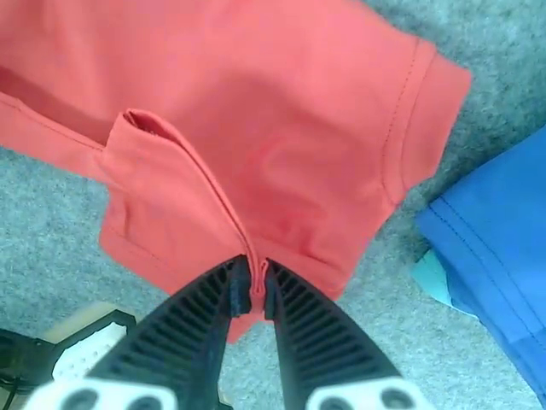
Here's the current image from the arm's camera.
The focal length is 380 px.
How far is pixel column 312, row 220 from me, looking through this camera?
19.3 cm

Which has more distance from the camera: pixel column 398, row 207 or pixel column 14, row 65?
Pixel column 398, row 207

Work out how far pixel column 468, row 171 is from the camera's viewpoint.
21.0 cm

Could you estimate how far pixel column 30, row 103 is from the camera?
18.7 cm

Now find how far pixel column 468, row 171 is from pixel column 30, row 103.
22.7 cm

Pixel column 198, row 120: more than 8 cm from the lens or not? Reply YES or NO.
YES

